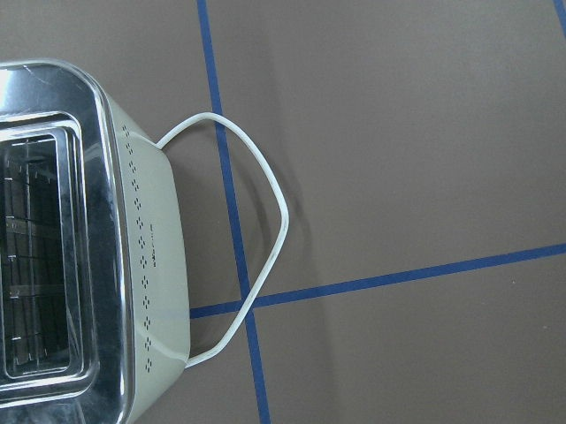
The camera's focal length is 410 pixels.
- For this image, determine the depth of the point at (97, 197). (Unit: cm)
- 24.8 cm.
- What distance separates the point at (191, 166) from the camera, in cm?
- 43.7 cm.
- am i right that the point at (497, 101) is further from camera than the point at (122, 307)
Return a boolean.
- True
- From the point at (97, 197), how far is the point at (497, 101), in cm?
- 41.2 cm.
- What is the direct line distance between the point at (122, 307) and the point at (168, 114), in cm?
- 26.5 cm.
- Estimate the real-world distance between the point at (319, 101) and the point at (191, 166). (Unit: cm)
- 15.6 cm.
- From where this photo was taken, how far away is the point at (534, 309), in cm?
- 41.2 cm.
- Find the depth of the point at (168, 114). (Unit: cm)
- 44.6 cm.
